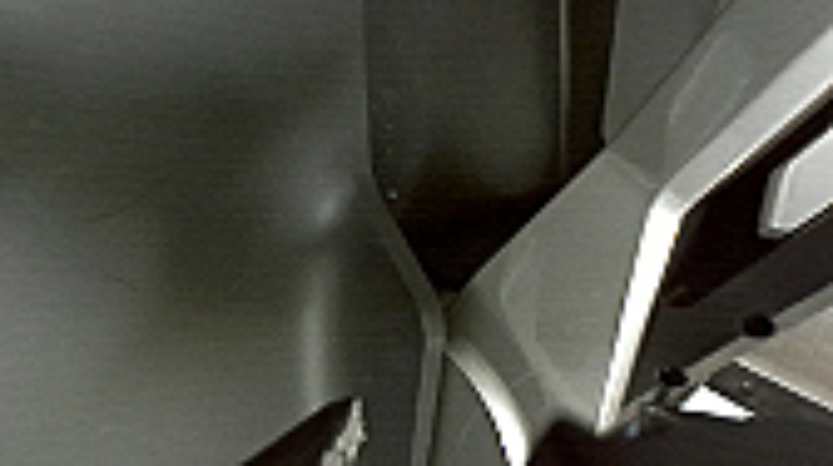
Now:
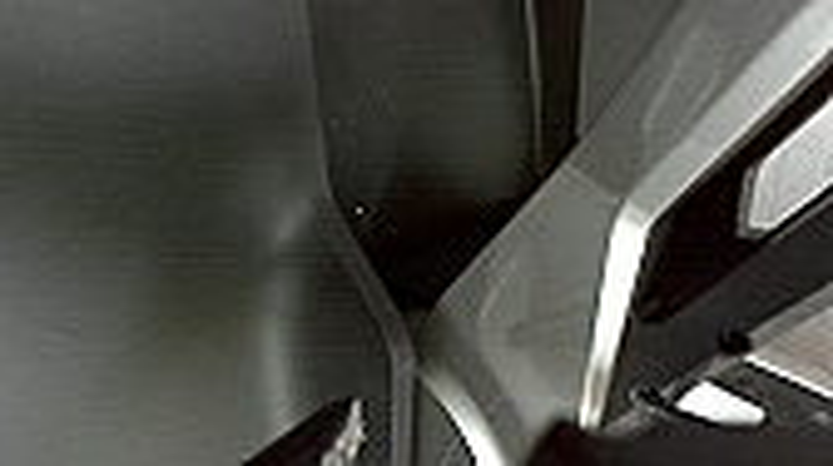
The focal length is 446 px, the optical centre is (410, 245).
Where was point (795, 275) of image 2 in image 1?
[822, 262]
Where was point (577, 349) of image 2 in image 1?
[606, 330]
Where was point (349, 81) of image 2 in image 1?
[390, 69]
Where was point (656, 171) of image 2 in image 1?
[694, 160]
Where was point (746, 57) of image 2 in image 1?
[789, 53]
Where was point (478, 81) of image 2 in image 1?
[510, 77]
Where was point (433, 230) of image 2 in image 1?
[459, 219]
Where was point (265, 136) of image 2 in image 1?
[316, 114]
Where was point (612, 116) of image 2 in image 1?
[654, 107]
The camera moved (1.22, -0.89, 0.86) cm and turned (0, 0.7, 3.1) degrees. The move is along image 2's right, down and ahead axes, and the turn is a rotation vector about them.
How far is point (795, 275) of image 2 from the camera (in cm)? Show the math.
Match in image 1: (822, 262)
Lens distortion: small
With the camera's turn undone = (822, 262) rotated by (0, -0.7, -3.1) degrees = (812, 240)
Parallax in y = 240 - 275 = -35 px
Pixels from centre = 240 - 245 = -5 px
Depth = (focal length * move down - pixels from centre * move ahead) / parallax = (446 * (-0.89) - (-5) * 0.86) / (-35) = (-396.94 - (-4.3)) / (-35) = -392.64 / (-35) = 11.2 cm
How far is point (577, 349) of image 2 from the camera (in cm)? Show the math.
Match in image 1: (606, 330)
Lens distortion: small
With the camera's turn undone = (606, 330) rotated by (0, -0.7, -3.1) degrees = (604, 319)
Parallax in y = 319 - 349 = -30 px
Pixels from centre = 319 - 245 = 74 px
Depth = (focal length * move down - pixels from centre * move ahead) / parallax = (446 * (-0.89) - 74 * 0.86) / (-30) = (-396.94 - 63.64) / (-30) = -460.58 / (-30) = 15.4 cm
